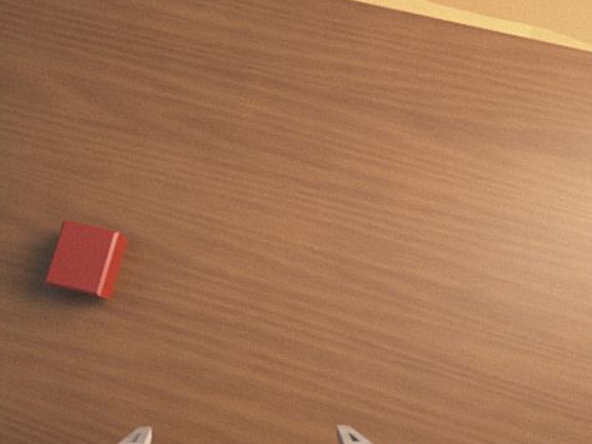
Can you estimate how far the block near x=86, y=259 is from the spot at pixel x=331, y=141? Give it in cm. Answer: About 14.1 cm.
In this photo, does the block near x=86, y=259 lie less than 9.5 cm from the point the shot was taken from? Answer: no
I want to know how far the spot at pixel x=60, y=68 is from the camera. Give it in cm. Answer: Approximately 24.5 cm.
